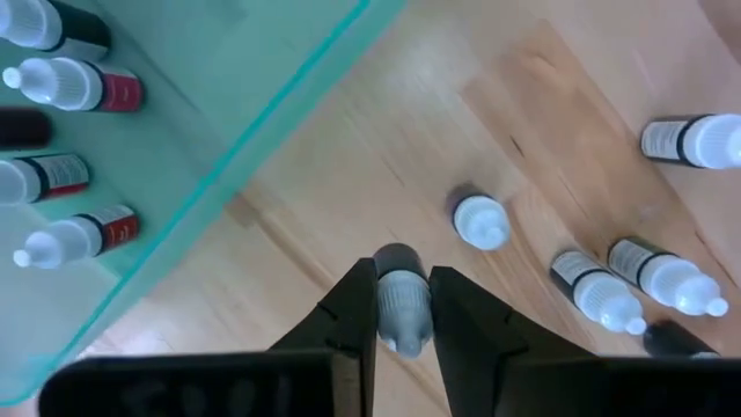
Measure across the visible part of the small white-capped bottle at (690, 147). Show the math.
Physical size ≈ 1.7 cm
Edges: (690, 117), (690, 166)
Size in pixels = 166 − 117 = 49 px
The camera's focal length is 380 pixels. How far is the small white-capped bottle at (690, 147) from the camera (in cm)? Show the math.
Depth = focal length × physical size / size in pixels = 380 × 1.7 / 49 = 13.2 cm
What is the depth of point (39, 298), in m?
0.19
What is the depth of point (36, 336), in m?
0.19
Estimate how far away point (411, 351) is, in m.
0.09
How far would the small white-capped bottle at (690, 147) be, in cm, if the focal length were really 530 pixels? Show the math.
Depth = focal length × physical size / size in pixels = 530 × 1.7 / 49 = 18.4 cm
